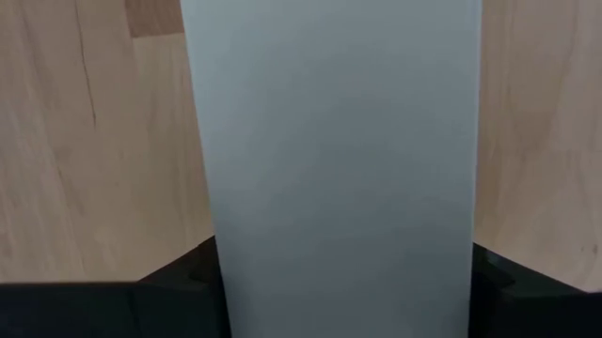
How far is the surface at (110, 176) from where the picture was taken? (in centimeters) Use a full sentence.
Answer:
The z-distance from the camera to the surface at (110, 176) is 12cm.
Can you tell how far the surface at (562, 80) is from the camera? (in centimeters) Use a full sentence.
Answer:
The distance between the camera and the surface at (562, 80) comes out to 10cm.
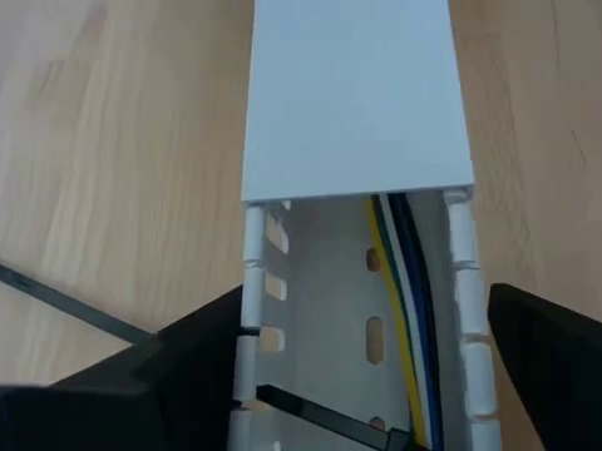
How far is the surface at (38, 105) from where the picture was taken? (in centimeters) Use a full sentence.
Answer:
The z-distance from the camera to the surface at (38, 105) is 19cm.
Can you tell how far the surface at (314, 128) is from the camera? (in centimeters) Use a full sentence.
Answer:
The distance between the camera and the surface at (314, 128) comes out to 9cm.
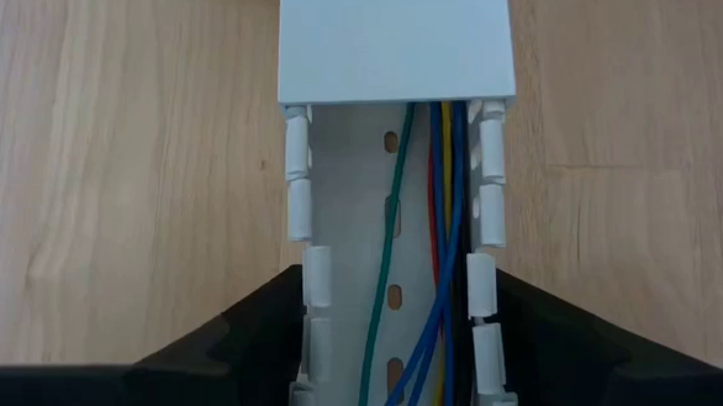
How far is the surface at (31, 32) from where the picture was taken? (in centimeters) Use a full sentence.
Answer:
The z-distance from the camera to the surface at (31, 32) is 15cm.
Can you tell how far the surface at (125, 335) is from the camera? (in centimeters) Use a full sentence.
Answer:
The distance between the camera and the surface at (125, 335) comes out to 12cm.
